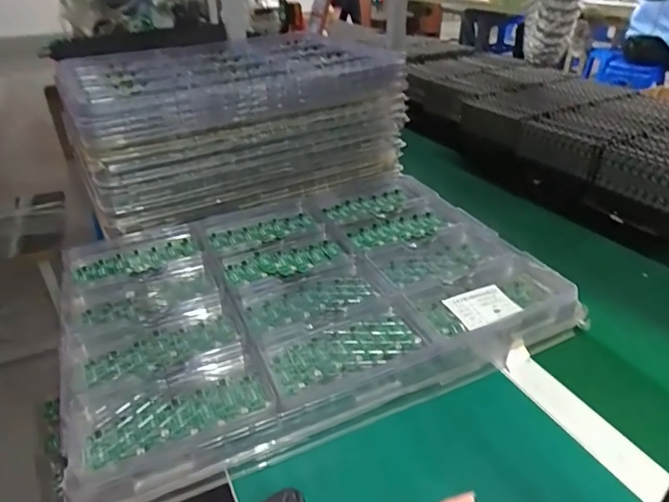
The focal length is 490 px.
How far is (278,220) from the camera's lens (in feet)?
2.50

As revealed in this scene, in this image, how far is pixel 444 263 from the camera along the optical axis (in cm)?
65.7

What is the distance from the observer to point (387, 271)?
25.43 inches

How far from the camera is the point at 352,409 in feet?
1.54

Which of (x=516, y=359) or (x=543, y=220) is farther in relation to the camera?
(x=543, y=220)

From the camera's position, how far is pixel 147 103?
69.7cm

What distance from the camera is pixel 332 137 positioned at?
2.853 ft

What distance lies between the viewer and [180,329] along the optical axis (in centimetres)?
56.1

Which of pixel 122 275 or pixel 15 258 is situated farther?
pixel 15 258

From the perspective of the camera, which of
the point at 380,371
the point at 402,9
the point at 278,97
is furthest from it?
the point at 402,9

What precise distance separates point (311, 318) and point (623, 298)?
0.47 metres

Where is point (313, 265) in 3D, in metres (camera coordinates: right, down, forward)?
(-0.027, 0.019, 0.643)

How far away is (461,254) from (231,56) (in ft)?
2.13

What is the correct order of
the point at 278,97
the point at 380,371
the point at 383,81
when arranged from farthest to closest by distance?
the point at 383,81 → the point at 278,97 → the point at 380,371

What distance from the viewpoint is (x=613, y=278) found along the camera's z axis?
29.10 inches

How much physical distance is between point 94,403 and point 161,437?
0.274 feet

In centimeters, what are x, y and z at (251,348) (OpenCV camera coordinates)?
(-8.7, 10.3, 51.7)

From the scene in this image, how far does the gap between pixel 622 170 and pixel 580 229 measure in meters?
0.11

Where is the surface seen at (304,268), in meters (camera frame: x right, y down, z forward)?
(-0.039, 0.023, 0.643)

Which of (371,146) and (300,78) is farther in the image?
(371,146)

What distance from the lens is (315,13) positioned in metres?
1.48

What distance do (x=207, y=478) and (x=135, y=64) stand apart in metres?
0.81

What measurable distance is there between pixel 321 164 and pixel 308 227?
19.2 cm
